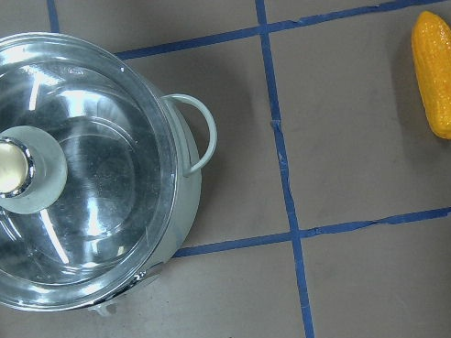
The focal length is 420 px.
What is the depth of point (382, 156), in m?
0.481
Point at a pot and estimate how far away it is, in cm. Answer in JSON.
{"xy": [42, 203], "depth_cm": 35.0}
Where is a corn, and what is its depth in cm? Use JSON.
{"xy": [443, 82], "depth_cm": 43.6}
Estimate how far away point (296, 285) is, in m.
0.495
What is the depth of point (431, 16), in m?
0.445
